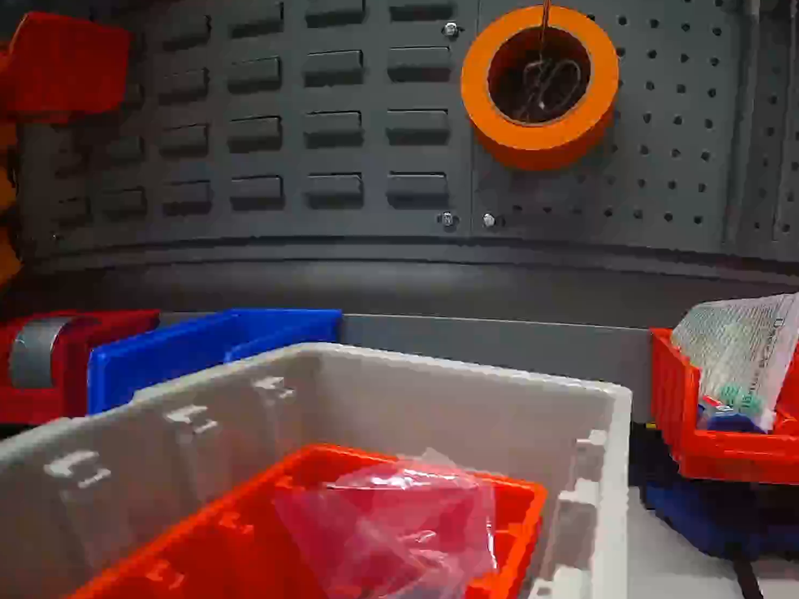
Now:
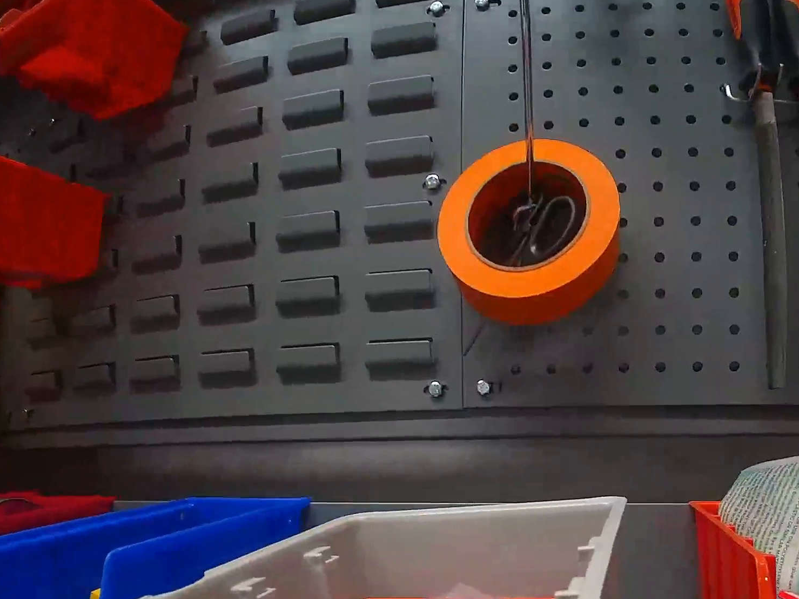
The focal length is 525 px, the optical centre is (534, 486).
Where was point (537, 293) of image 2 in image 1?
[544, 147]
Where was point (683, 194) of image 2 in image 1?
[673, 64]
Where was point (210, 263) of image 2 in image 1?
[238, 95]
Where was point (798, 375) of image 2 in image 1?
[748, 232]
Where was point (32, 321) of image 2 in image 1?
[57, 153]
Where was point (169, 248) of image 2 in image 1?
[196, 81]
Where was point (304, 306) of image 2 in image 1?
[329, 138]
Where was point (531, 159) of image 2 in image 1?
[545, 24]
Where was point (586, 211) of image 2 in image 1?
[590, 78]
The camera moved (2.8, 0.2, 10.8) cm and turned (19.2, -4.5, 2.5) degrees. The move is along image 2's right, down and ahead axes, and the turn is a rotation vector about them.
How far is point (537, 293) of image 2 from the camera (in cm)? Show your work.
In image 1: (544, 147)
Lens distortion: too large to triangulate
Depth by eye ≈ 30.4 cm
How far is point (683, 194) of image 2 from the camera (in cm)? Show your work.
In image 1: (673, 64)
Lens distortion: too large to triangulate
Depth by eye ≈ 35.0 cm
